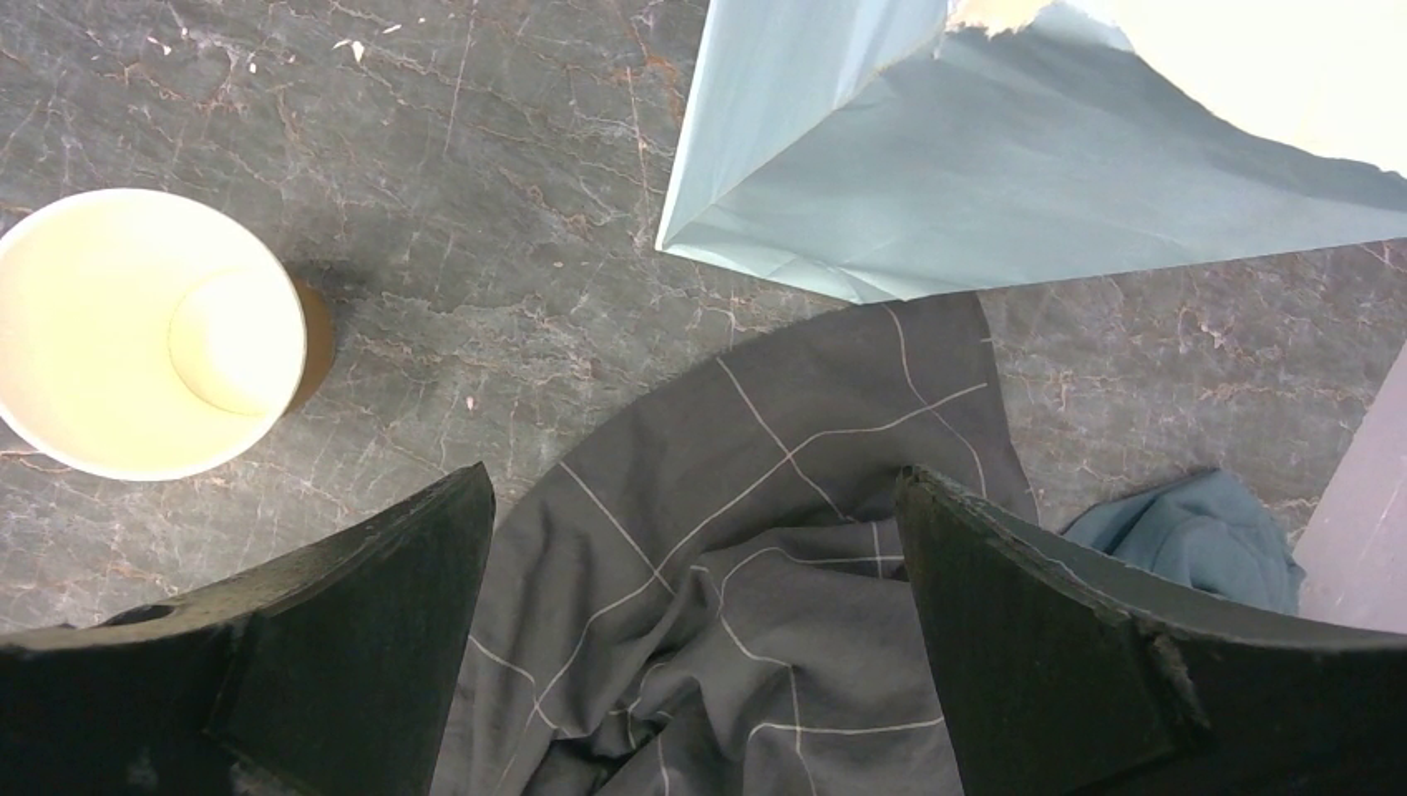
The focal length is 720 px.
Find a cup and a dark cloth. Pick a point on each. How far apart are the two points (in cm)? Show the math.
Cup: at (153, 319), depth: about 27.7 cm
Dark cloth: at (696, 662), depth: about 30.1 cm
Difference in the image plane: about 25.4 cm
Depth difference = 30.1 - 27.7 = 2.4 cm
Straight-line distance = sqrt(difference in the image plane^2 + depth difference^2) = sqrt(25.4^2 + 2.4^2) = 25.5 cm
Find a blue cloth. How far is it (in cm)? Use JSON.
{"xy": [1193, 531], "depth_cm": 37.0}
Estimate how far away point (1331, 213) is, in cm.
14.1
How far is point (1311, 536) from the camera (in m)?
0.450
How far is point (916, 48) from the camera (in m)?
0.116
